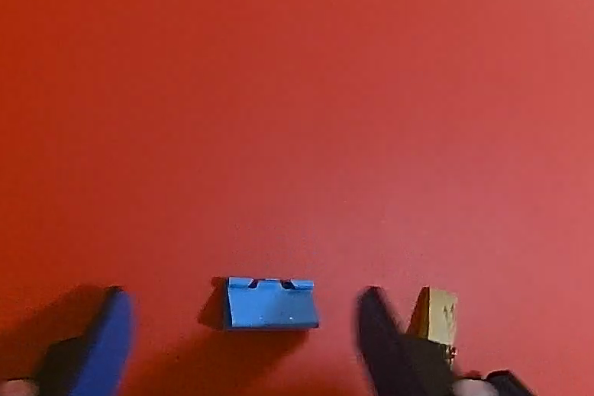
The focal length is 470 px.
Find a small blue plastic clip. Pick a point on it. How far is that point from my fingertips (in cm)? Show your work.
Where the fingertips would meet: at (244, 308), depth ~ 13.1 cm
Small blue plastic clip: at (259, 303), depth ~ 12.5 cm
Forward = object depth - fingertip depth = 12.5 - 13.1 = -0.6 cm
Right of the fingertips ~ 0.4 cm
Down from the fingertips ~ -0.3 cm
Straight-line distance = sqrt(forward**2 + right**2 + down**2) = sqrt((-0.6)**2 + 0.4**2 + (-0.3)**2) = 0.8 cm
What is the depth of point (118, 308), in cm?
10.8
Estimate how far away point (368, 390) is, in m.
0.14
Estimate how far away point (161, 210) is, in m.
0.13
